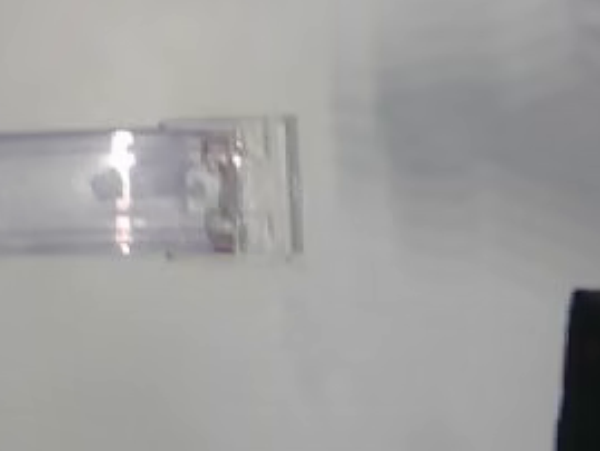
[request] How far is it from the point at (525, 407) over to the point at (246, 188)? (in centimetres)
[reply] 9.7cm
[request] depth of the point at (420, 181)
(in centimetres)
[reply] 29.6cm
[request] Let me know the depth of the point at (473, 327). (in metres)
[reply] 0.303m
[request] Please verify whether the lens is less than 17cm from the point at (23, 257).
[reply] no
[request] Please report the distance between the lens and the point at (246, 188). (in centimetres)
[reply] 30.1cm
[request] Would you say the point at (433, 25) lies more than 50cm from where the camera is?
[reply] no
